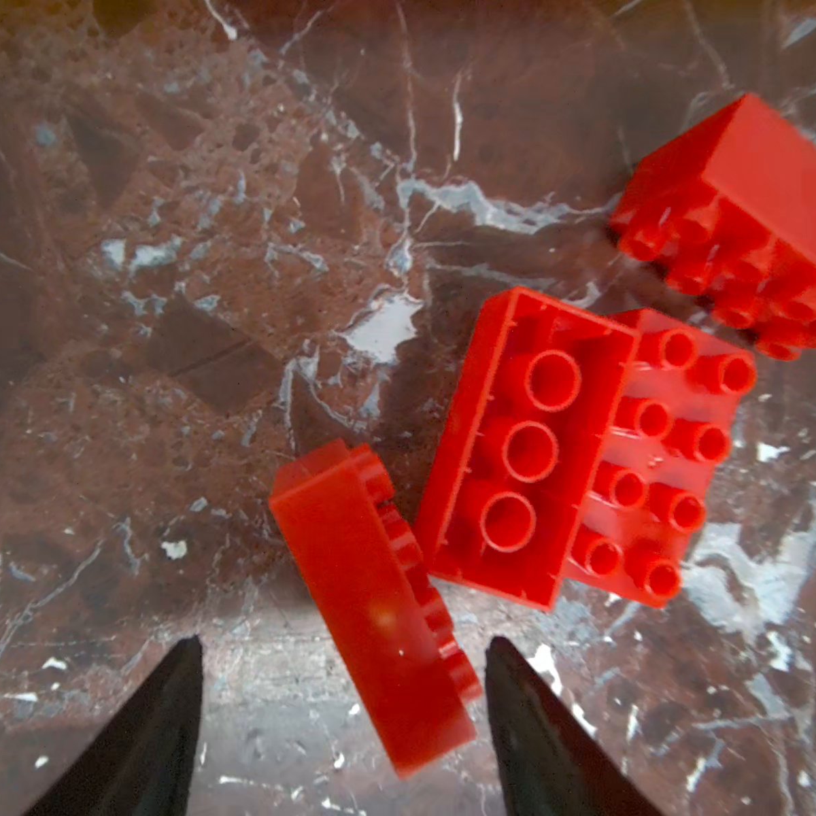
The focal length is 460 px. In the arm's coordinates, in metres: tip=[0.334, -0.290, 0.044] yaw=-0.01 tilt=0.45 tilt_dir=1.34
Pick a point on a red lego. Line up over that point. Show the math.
Red lego: pixel (763, 228)
Spot straight below the gripper: (342, 663)
Gap right in the picture ≈ 0.091 m
Gap up in the picture ≈ 0.087 m
Picture right, in the arm's axes = (cos(yaw), sin(yaw)) = (cos(-0.01), sin(-0.01)) = (1.000, -0.010)
Picture up, in the arm's axes = (-sin(yaw), cos(yaw)) = (0.010, 1.000)
Move = gap right × picture right + gap up × picture up = 0.091 × (1.000, -0.010) + 0.087 × (0.010, 1.000) = (0.092, 0.086) m
Goal = tip + move = (0.334, -0.290) + (0.092, 0.086) = (0.426, -0.204) m
Length of the move = √(0.092² + 0.086²) = 0.126 m
Lined up before moving (within 0.02 m)? 0.126 ≥ 0.02, so no
